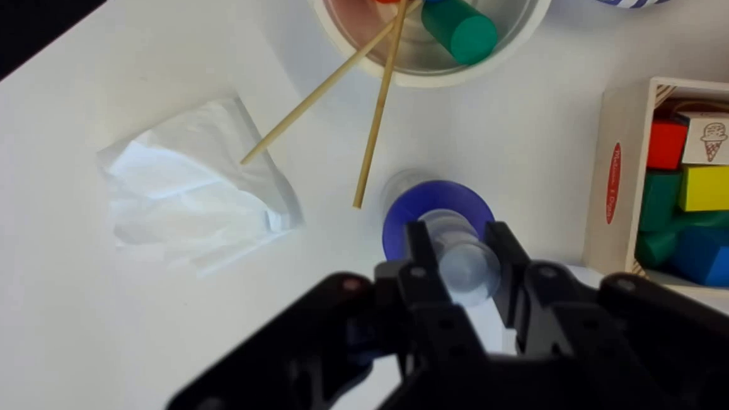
Need depth of the spot at pixel (561,278) from the camera. Reply in plain English. From where the picture was taken, the spot at pixel (561,278) is about 12.5 cm away.
I want the one farther from the camera, the spot at pixel (62,143) or the spot at pixel (302,106). Reply in plain English. Of the spot at pixel (62,143) and the spot at pixel (302,106), the more remote from the camera is the spot at pixel (62,143).
How far is it from the spot at pixel (62,143) over to the spot at pixel (33,72)? Reply in plain English. As the crow flies, the spot at pixel (62,143) to the spot at pixel (33,72) is 5.5 cm.
Please report the distance between the lens and the spot at pixel (33,72). Reply in plain English. The z-distance from the camera to the spot at pixel (33,72) is 35.3 cm.
does the spot at pixel (334,223) sit further than 67 cm away from the lens
(yes/no) No
What distance separates the spot at pixel (53,66) from the camera? Reply in plain English. The camera is separated from the spot at pixel (53,66) by 35.2 cm.
